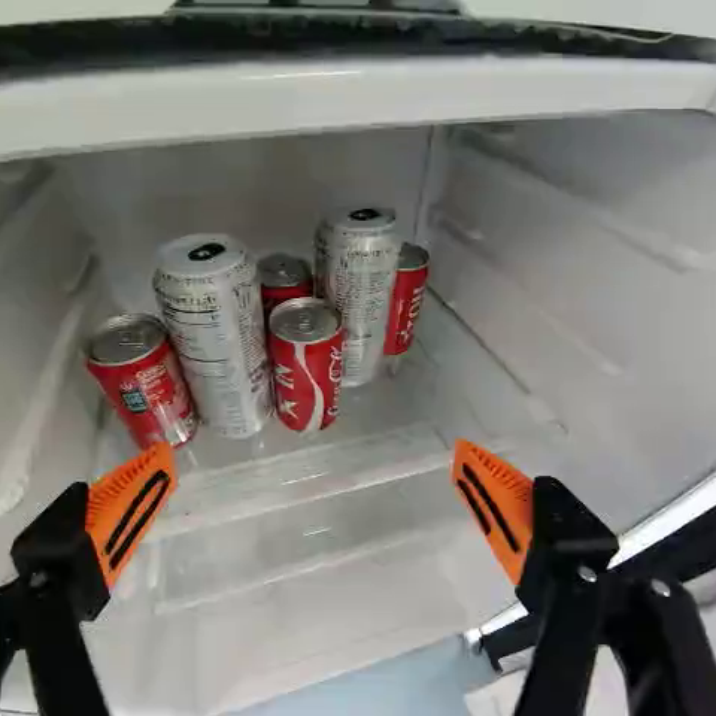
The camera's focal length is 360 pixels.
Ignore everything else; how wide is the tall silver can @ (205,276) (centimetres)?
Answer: about 6.1 cm
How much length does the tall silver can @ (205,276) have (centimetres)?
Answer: about 15.6 cm
